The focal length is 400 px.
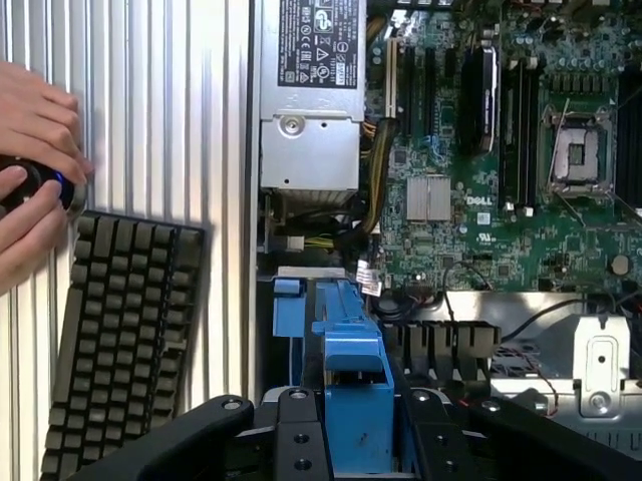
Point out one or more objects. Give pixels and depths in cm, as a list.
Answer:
- keyboard [126, 331]: 38.7 cm

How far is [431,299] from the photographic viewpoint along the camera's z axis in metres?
0.415

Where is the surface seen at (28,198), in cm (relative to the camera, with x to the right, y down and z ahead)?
(-27.7, -4.4, 37.1)

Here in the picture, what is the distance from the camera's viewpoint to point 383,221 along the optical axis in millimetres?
402

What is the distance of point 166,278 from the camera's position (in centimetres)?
38.8

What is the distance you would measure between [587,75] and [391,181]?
233 mm

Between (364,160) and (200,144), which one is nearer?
(364,160)

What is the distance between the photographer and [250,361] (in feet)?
0.819

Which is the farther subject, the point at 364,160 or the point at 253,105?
the point at 364,160

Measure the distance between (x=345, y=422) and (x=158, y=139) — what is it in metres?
0.391

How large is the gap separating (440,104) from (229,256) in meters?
0.270

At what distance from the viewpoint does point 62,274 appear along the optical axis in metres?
0.416

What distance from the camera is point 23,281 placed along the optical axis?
15.07 inches

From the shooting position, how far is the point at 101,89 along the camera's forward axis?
416mm

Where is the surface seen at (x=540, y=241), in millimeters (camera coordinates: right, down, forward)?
(228, -4, 407)

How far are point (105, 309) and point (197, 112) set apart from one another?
0.731ft

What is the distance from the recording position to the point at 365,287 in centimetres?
34.1
